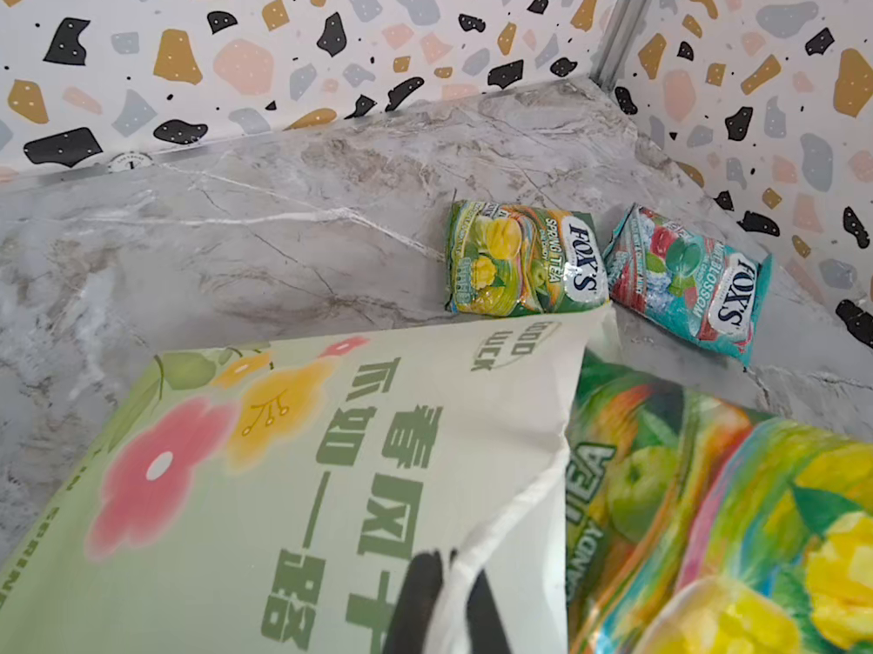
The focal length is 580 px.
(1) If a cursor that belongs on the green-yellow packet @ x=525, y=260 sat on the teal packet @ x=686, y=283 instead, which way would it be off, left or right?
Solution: right
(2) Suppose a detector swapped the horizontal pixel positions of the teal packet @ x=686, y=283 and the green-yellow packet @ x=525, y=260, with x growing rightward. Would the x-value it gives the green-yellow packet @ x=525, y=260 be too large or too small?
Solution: too large
